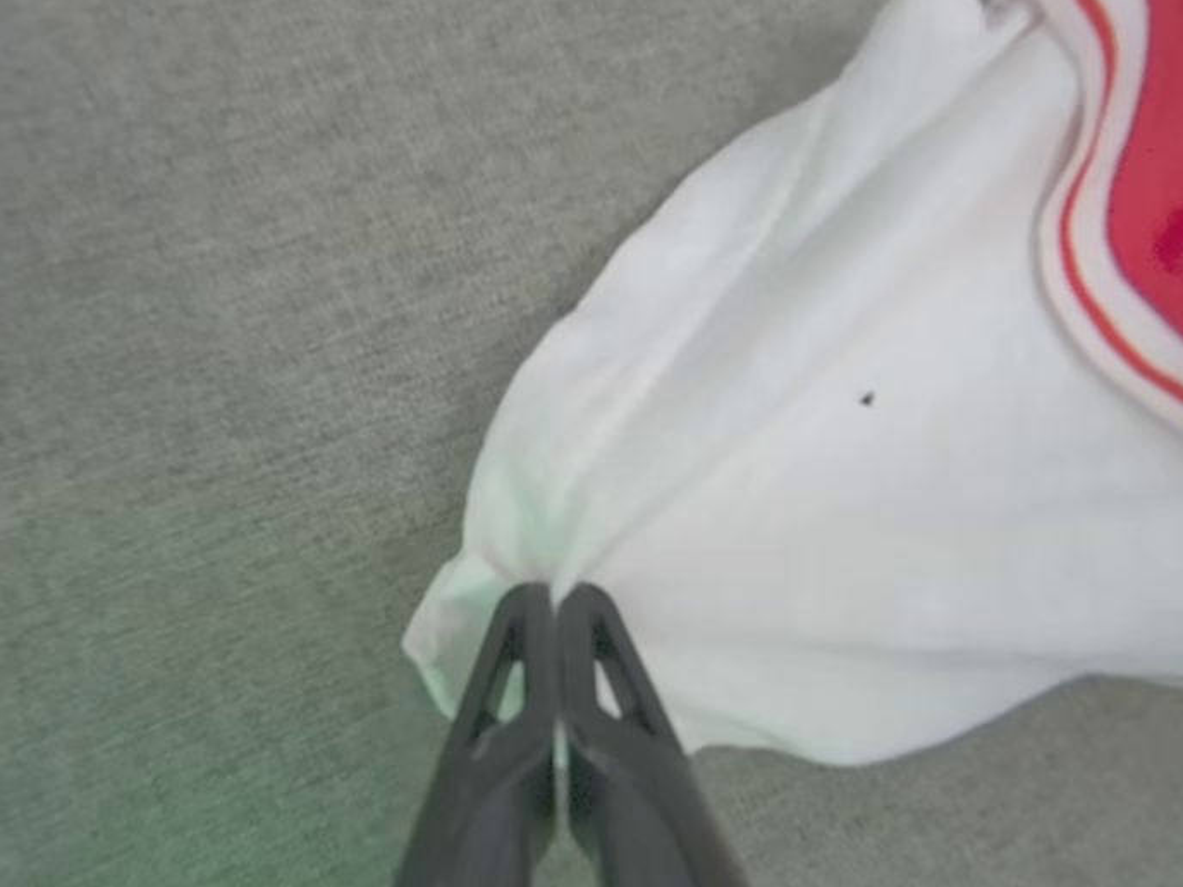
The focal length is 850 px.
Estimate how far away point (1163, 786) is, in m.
0.144
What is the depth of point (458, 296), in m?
0.137
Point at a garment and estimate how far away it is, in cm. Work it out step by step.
Pixel: (1103, 363)
Edge pixels: (982, 6), (1114, 672)
Span in the image = √((1114 − 982)² + (672 − 6)²) = 679 px
Real span ≈ 12.3 cm
Depth = focal length × real span ÷ span in the image = 850 × 12.3 ÷ 679 = 15.4 cm
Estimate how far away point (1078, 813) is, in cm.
14.0
